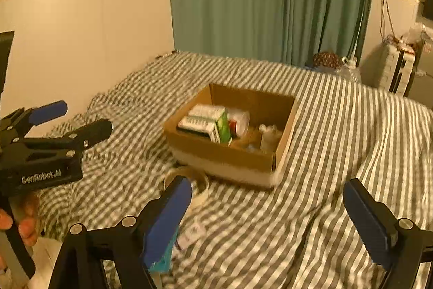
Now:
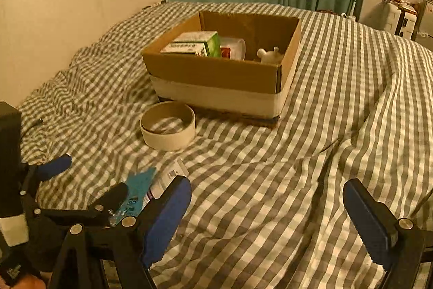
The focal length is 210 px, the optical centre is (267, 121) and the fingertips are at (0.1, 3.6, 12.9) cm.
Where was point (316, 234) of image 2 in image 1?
[295, 276]
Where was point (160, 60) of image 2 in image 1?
[178, 137]
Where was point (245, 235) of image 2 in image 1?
[246, 274]
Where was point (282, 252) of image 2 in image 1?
[271, 287]
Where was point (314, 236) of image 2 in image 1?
[293, 277]
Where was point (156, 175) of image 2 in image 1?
[180, 229]
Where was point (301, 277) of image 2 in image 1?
out of view
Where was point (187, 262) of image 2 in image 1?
out of view
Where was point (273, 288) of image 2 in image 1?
out of view
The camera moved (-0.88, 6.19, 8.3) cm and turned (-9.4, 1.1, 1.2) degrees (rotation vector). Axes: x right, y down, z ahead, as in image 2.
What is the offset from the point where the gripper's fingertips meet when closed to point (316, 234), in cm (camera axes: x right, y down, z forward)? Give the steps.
Match in image 1: (295, 276)
Lens distortion: too large to triangulate
Depth ≈ 17.1 cm
Right of the camera ≈ 4.5 cm
Down from the camera ≈ 10.4 cm
Offset = (right, down, depth) - fingertips = (4.5, 10.4, 17.1) - (0.1, 3.6, 12.9) = (4.4, 6.8, 4.2) cm
Would the fingertips close on that exact spot? no
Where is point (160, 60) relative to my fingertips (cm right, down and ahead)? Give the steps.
Match in image 1: (178, 137)
Lens distortion: too large to triangulate
Depth ≈ 26.1 cm
Right of the camera ≈ -15.3 cm
Down from the camera ≈ -8.7 cm
Offset = (right, down, depth) - fingertips = (-15.3, -8.7, 26.1) - (0.1, 3.6, 12.9) = (-15.4, -12.3, 13.2) cm
Would the fingertips close on that exact spot? no
